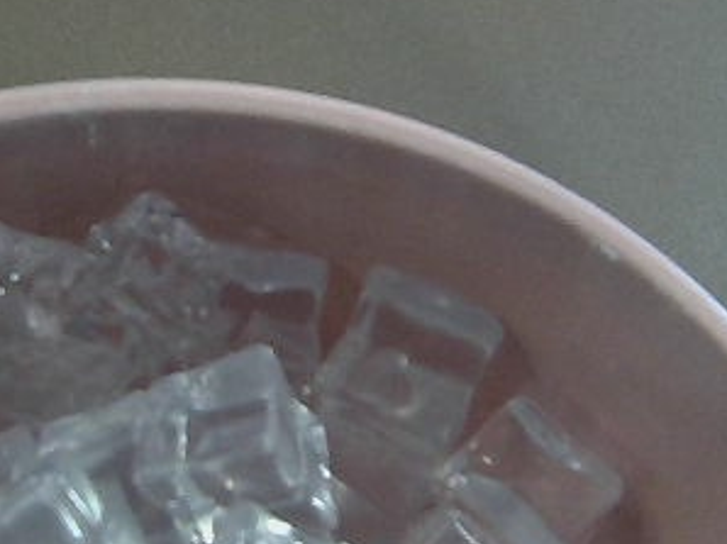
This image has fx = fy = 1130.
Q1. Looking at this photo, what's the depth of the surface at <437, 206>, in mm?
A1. About 146 millimeters.

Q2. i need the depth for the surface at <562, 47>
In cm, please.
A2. About 24.0 centimeters.

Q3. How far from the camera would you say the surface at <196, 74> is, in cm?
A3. About 22.1 centimeters.

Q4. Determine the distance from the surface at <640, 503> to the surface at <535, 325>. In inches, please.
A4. About 1.4 inches.

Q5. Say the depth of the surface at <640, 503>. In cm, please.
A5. About 18.5 centimeters.

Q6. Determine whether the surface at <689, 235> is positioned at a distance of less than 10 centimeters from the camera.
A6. No.

